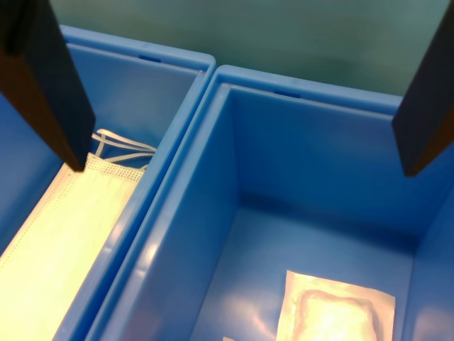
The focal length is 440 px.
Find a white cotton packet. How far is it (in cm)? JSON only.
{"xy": [323, 309], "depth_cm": 27.9}
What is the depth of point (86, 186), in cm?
35.1
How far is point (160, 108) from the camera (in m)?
0.319
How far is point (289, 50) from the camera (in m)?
0.339
